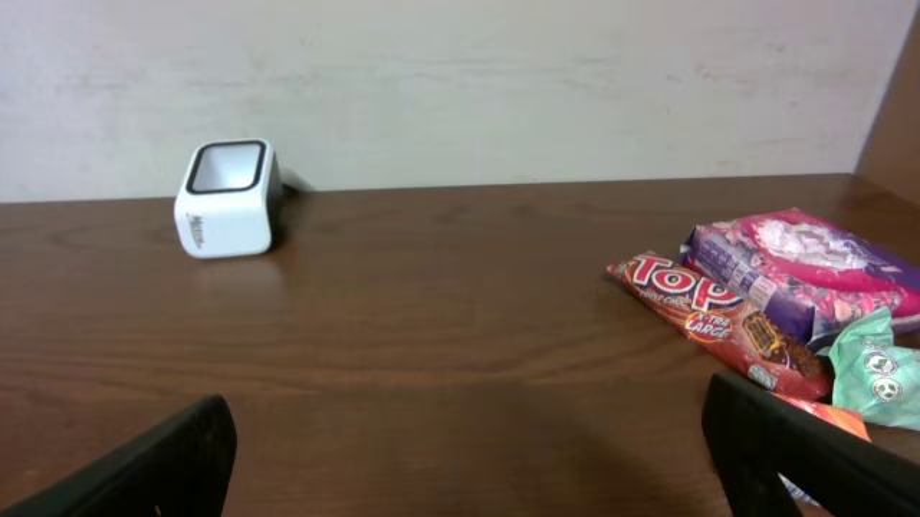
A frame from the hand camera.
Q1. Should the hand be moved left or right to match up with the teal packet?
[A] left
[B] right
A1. [B]

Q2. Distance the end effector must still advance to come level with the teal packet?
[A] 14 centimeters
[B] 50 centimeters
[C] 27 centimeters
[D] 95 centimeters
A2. [A]

